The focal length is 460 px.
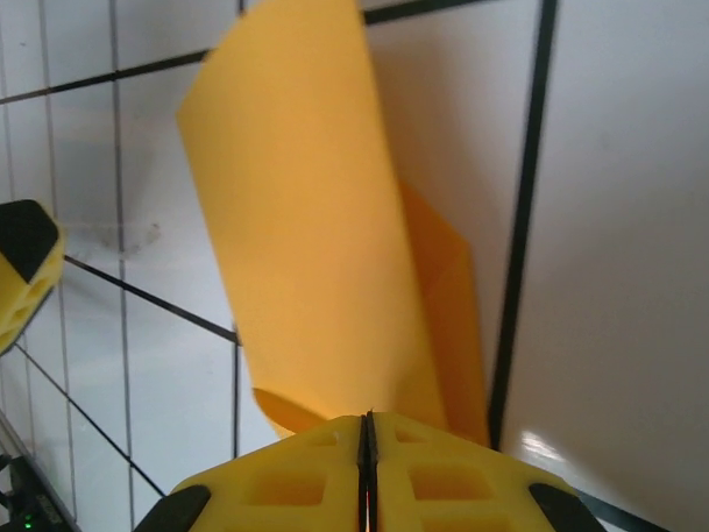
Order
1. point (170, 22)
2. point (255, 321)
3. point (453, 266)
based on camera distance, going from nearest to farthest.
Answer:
1. point (453, 266)
2. point (255, 321)
3. point (170, 22)

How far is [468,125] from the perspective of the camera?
0.10m

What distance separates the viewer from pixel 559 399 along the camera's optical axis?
0.09m

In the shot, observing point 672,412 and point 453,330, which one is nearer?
point 672,412

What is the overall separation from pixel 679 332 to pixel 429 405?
0.05 metres

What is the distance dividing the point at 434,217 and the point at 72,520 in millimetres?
385

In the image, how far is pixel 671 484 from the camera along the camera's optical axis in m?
0.08

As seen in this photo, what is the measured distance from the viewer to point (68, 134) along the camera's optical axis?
26.3cm

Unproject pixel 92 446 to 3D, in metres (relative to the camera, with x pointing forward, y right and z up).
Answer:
(0.293, -0.168, -0.116)

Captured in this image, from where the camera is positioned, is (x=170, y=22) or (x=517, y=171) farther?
(x=170, y=22)

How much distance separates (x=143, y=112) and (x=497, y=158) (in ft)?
0.54

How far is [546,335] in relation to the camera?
0.306 feet

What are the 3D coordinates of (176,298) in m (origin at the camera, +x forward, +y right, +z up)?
(0.196, -0.076, -0.014)

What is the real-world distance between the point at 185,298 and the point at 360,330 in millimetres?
111

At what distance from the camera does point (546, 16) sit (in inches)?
3.42

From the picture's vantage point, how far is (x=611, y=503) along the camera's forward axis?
0.288 feet

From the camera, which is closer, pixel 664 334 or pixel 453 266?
pixel 664 334

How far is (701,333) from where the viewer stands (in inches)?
2.98

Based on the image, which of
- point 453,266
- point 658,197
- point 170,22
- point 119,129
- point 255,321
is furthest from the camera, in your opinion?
point 119,129

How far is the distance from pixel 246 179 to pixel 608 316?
93 mm

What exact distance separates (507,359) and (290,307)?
0.06 metres

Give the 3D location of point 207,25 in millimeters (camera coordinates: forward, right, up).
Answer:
(160, -51, 84)

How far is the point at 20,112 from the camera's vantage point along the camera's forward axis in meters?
0.32
